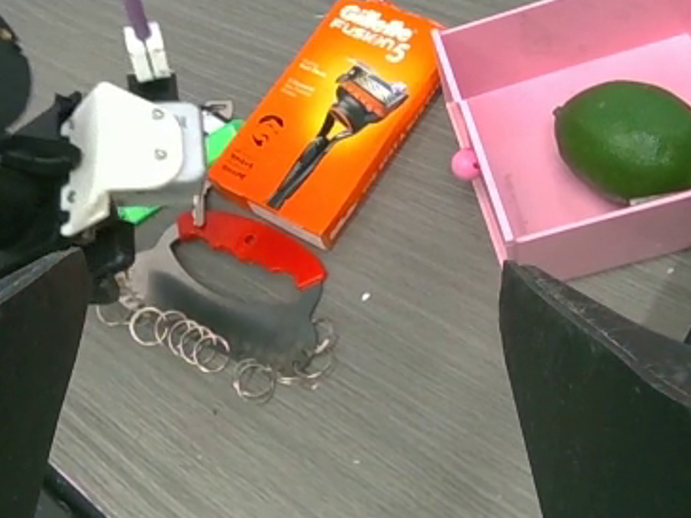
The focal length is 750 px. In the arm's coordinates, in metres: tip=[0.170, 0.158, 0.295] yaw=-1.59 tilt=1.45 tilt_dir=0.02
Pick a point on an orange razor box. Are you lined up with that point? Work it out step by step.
Orange razor box: pixel (306, 158)
Where the gripper would land if lowered vertically: (452, 509)
Offset right in the image ≈ -0.071 m
Offset up in the image ≈ 0.213 m
Image right, in the arm's axes = (cos(yaw), sin(yaw)) = (cos(-1.59), sin(-1.59)) = (-0.019, -1.000)
Image up, in the arm's axes = (-sin(yaw), cos(yaw)) = (1.000, -0.019)
Move = offset right × image right + offset up × image up = -0.071 × (-0.019, -1.000) + 0.213 × (1.000, -0.019) = (0.214, 0.067) m
Target = tip + move = (0.170, 0.158) + (0.214, 0.067) = (0.384, 0.225) m
Length of the move = √(0.214² + 0.067²) = 0.224 m
Lined up (within 0.02 m)? 0.224 ≥ 0.02, so no
